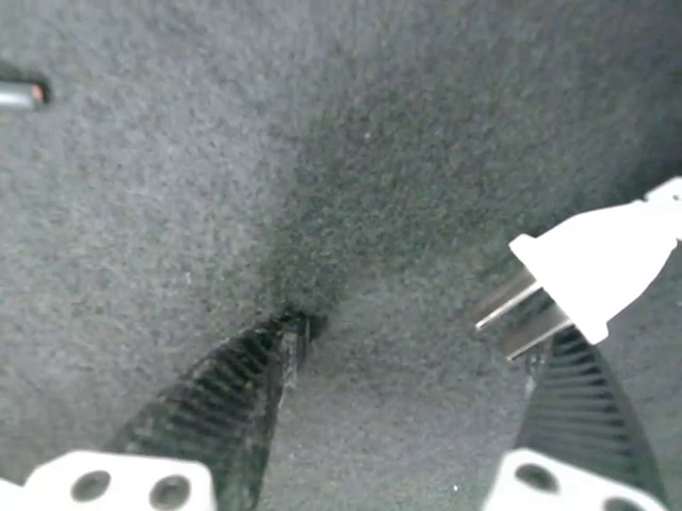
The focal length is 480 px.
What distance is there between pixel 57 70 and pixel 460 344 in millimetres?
102

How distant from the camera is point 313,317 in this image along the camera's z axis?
0.12 meters

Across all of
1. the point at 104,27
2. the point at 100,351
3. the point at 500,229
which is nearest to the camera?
the point at 104,27

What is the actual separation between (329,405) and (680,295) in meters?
0.09

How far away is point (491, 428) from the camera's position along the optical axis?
0.14 metres

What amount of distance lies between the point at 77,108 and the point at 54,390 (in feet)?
0.28

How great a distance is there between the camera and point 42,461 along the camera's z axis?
15.2 cm

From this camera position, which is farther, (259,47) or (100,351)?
(100,351)

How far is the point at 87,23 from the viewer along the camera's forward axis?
0.08 m

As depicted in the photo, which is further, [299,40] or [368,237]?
[368,237]

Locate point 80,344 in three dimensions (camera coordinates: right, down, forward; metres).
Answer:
(-0.064, 0.024, 0.122)

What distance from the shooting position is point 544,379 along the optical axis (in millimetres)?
97

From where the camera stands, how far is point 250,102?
0.282 feet

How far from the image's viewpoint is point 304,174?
0.09 metres

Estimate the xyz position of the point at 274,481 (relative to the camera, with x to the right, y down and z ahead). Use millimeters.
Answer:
(-19, 74, 155)

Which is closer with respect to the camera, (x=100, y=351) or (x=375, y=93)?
(x=375, y=93)

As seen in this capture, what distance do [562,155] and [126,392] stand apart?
0.396 ft

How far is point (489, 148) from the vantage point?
9.1 centimetres

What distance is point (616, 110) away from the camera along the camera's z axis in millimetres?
86

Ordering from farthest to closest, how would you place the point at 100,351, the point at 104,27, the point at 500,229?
1. the point at 100,351
2. the point at 500,229
3. the point at 104,27

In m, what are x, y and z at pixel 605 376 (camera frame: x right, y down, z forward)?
(0.053, 0.025, 0.095)

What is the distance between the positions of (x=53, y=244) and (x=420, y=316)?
0.08 metres

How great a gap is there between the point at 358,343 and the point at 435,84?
0.06 m
